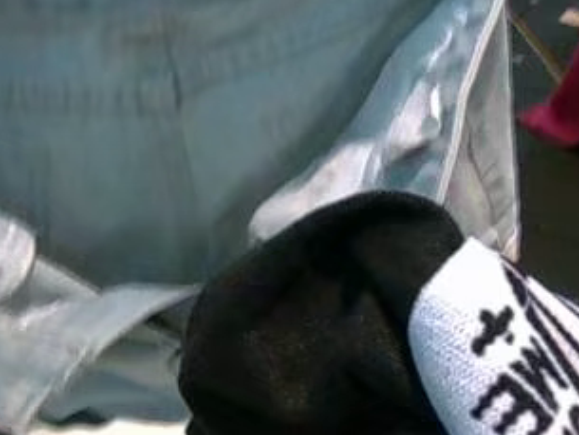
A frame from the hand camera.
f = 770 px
Query: Say the depth of the surface at x=145, y=168. (in mm)
Result: 312
Query: Say the depth of the surface at x=280, y=333. (in mm)
Result: 85
Query: Say the depth of the surface at x=10, y=2. (in mm)
Result: 268
Query: Say the depth of the surface at x=103, y=92. (in mm)
Result: 294
Query: Say the depth of the surface at x=412, y=310. (in mm)
Result: 71
Query: Say the depth of the surface at x=42, y=280. (in mm)
Result: 300
